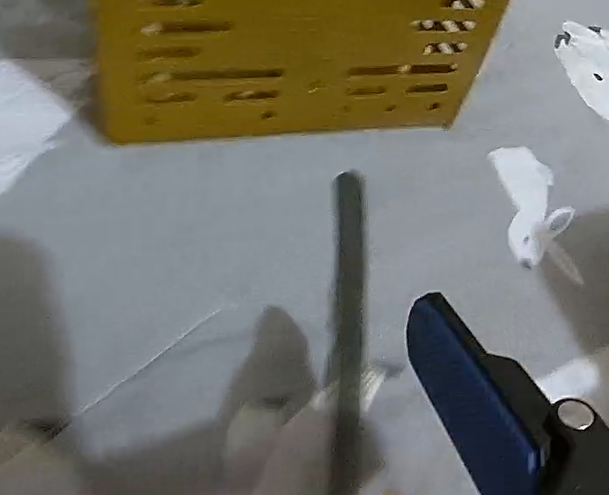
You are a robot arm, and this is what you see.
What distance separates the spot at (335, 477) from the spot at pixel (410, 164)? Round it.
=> approx. 5 in
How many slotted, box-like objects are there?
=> Just one
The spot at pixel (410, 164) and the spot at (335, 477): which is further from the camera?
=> the spot at pixel (410, 164)
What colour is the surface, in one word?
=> Grey
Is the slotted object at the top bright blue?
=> No, the slotted object at the top is yellow.
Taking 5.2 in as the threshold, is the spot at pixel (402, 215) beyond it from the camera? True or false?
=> true
